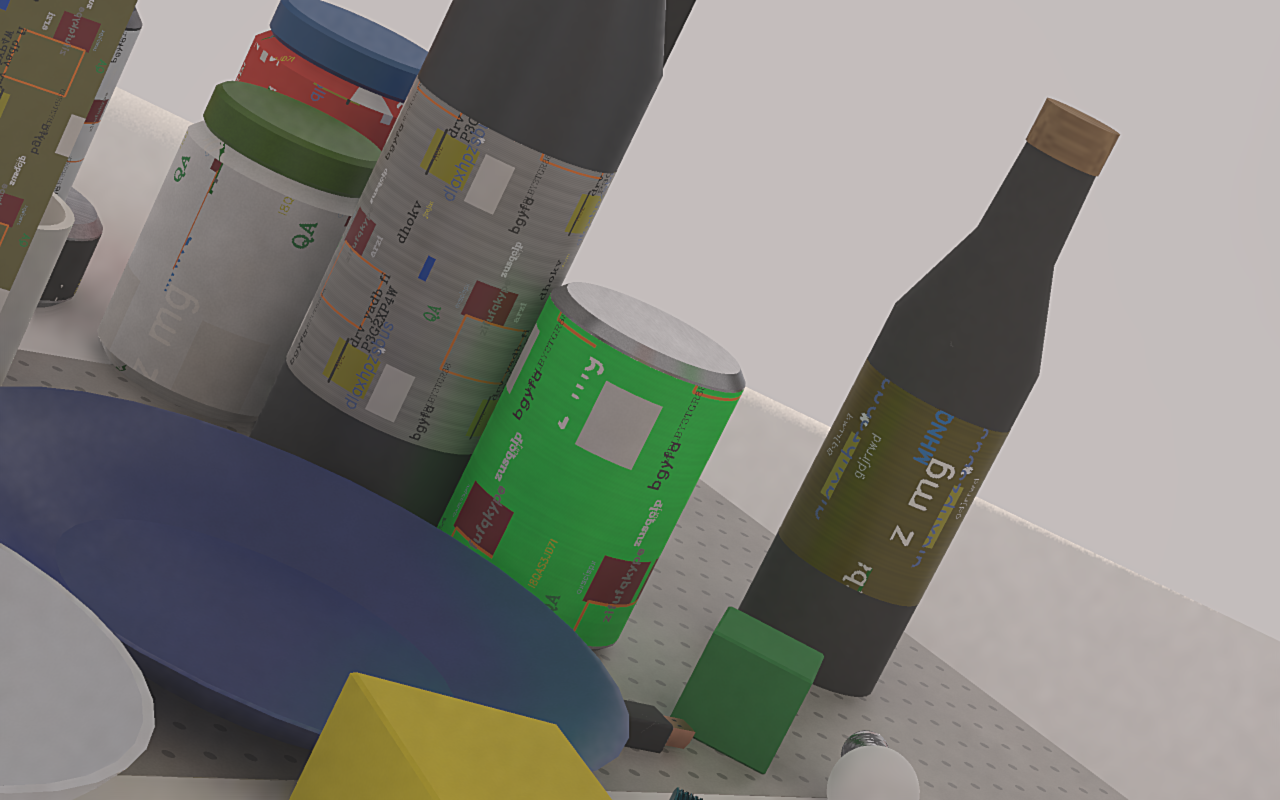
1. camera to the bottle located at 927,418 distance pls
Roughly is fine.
approx. 112 cm
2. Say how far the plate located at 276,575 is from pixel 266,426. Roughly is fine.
approx. 10 cm
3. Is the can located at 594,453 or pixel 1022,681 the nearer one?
the can located at 594,453
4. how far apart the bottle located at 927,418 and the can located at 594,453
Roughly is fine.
approx. 16 cm
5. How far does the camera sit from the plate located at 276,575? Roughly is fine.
approx. 98 cm
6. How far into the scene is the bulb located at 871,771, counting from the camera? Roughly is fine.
approx. 100 cm
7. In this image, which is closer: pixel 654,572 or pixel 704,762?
pixel 704,762
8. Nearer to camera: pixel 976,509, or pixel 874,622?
pixel 874,622
